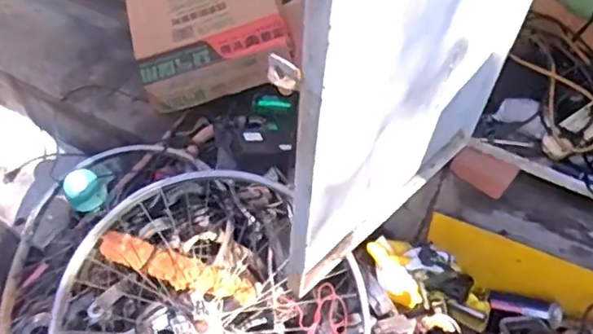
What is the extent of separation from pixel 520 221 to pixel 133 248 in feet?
2.570

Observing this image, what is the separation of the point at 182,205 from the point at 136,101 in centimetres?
43.0

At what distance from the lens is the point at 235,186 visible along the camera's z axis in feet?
4.702

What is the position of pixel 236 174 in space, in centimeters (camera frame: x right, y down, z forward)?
(-12.4, 1.6, 122.0)

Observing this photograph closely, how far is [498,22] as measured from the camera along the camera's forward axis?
2.885 feet

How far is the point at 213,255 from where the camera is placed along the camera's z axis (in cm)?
132.0

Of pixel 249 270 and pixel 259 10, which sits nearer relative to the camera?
pixel 249 270

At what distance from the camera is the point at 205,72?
5.100 ft

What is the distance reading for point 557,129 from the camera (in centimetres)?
110.5

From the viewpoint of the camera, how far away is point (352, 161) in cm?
79.5

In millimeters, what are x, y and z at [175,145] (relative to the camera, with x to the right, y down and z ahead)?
(-330, -59, 1603)

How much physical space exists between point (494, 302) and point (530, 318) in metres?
0.127

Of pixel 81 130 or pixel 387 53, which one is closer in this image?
pixel 387 53

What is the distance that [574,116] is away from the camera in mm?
1105

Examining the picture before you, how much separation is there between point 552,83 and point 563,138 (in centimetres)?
10.5

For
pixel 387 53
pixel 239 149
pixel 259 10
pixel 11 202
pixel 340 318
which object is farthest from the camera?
pixel 11 202

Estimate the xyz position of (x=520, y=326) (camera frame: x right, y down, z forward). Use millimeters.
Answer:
(447, 318, 1174)

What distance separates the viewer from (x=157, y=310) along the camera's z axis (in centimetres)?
115.4

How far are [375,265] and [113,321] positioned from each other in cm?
57.6

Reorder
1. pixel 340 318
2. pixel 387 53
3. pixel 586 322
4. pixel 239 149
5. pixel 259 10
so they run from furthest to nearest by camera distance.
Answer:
pixel 259 10, pixel 239 149, pixel 586 322, pixel 340 318, pixel 387 53

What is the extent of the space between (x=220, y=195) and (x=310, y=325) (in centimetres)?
44.4

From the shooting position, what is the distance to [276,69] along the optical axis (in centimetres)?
56.4

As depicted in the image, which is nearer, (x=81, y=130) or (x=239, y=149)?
(x=239, y=149)
